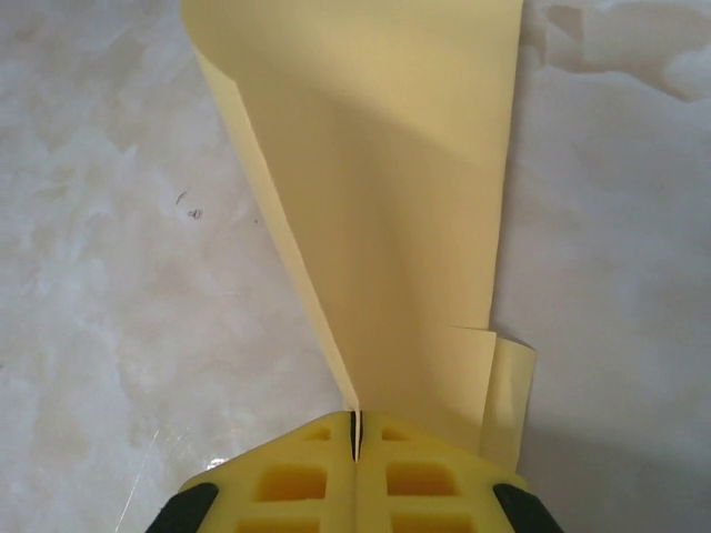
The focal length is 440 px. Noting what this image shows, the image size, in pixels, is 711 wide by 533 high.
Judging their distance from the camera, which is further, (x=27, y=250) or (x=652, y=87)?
(x=27, y=250)

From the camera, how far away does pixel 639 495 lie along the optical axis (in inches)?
3.14

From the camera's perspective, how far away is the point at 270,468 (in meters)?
0.071

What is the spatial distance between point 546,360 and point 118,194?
14.4 centimetres

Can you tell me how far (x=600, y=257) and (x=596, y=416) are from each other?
0.034m

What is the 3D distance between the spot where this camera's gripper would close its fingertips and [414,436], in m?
0.019

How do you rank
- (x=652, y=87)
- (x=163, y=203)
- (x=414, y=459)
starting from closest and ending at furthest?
(x=414, y=459) → (x=652, y=87) → (x=163, y=203)

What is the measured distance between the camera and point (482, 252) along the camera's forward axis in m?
0.103

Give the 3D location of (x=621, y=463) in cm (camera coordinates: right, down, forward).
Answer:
(5.1, 3.7, 8.2)

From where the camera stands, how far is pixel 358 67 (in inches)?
5.05

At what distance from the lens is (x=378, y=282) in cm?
10.7

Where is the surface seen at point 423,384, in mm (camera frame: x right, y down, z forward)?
(15, 25, 98)

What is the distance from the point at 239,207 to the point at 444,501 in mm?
100

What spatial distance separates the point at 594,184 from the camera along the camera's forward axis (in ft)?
0.332

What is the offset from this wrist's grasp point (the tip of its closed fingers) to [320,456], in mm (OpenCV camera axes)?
(-6, -5, -21)

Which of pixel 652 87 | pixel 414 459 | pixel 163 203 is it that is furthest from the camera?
pixel 163 203

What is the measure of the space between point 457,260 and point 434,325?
1.7 centimetres

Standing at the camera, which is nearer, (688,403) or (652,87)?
(688,403)

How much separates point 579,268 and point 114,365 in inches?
5.00

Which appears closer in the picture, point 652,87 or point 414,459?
point 414,459

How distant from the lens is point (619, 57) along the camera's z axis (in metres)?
0.110

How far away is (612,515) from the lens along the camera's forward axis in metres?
0.080

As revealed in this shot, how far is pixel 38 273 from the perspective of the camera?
0.151m

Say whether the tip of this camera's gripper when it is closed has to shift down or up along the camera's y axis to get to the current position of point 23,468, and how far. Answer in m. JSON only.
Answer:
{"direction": "down", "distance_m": 0.021}

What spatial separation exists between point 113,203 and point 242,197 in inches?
2.06

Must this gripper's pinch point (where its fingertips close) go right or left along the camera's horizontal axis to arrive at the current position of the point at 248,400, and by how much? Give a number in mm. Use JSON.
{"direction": "left", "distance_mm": 28}

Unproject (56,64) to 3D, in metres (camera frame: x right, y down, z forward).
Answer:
(-0.134, -0.092, 0.193)
